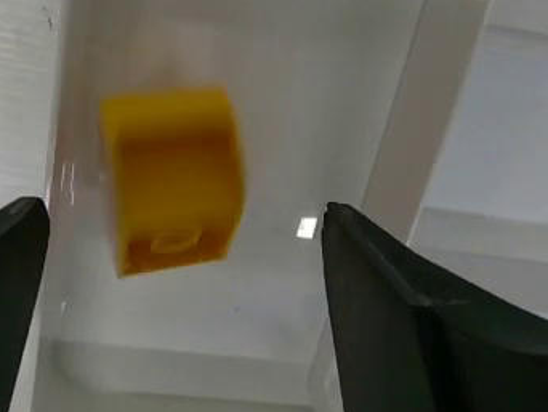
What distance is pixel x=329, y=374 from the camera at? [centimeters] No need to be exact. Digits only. 25
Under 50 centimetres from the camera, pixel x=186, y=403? yes
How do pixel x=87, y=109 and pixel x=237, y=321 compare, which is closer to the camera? pixel x=87, y=109
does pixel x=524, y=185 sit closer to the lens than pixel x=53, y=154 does no
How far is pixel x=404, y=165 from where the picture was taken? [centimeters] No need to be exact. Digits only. 21
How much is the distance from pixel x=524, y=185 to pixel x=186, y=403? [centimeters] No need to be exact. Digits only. 15
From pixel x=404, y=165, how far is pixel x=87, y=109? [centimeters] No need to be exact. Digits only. 11
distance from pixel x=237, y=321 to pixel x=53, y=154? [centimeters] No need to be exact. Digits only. 9
